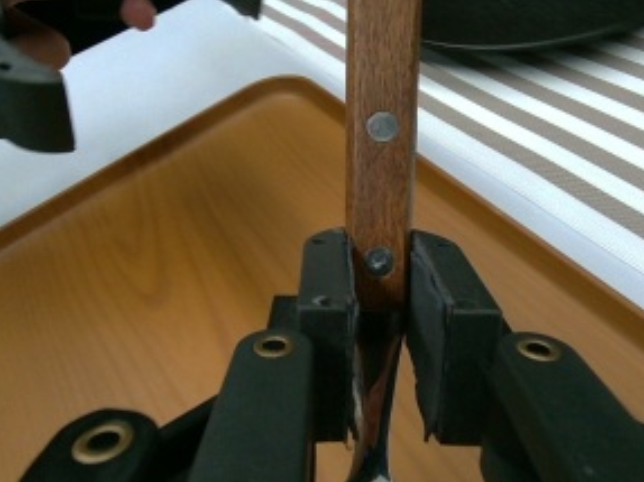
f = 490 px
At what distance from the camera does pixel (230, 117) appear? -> 320 millimetres
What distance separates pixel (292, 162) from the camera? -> 278 millimetres
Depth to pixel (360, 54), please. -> 83 millimetres
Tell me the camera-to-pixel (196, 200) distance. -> 277 millimetres
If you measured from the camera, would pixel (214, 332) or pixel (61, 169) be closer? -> Pixel (214, 332)
